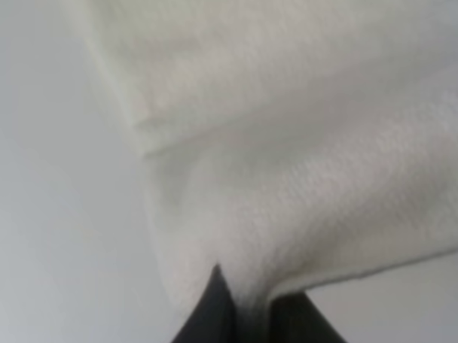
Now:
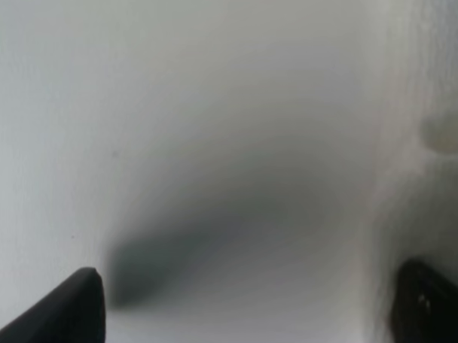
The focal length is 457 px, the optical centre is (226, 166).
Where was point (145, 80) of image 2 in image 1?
out of view
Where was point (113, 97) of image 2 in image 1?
out of view
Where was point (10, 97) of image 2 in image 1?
out of view
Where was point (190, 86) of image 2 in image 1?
out of view
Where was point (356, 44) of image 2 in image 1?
out of view
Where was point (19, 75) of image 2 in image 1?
out of view
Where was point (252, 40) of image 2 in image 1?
out of view
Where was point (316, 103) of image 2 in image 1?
out of view
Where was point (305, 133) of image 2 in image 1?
out of view
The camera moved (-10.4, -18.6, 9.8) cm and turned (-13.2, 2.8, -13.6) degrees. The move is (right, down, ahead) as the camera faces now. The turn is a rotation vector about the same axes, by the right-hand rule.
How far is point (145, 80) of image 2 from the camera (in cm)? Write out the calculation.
In image 1: out of view, so can't triangulate
Depth by eye ≈ 11.5 cm
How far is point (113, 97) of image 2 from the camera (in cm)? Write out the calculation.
In image 1: out of view, so can't triangulate
Depth by eye ≈ 11.6 cm
